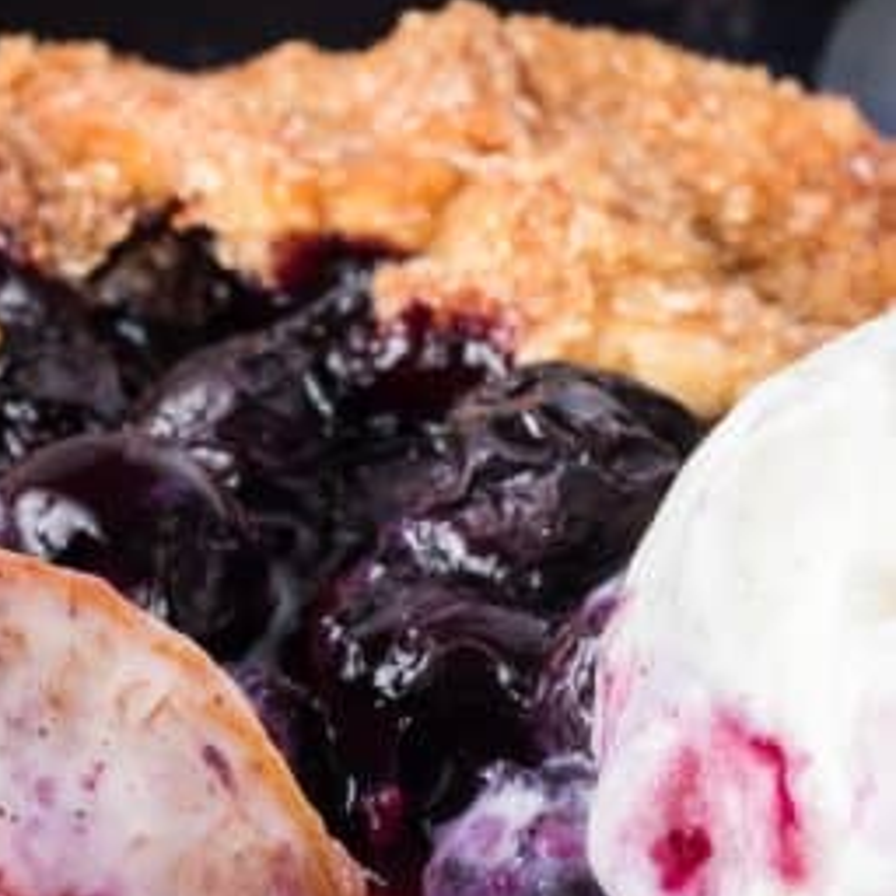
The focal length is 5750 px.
[request] From this vantage point, how far off is the cooked blueberry at pixel column 320, row 407?
[reply] ~30 centimeters
[request] how big is the cooked blueberry at pixel column 320, row 407 lengthwise
[reply] ~2 centimeters
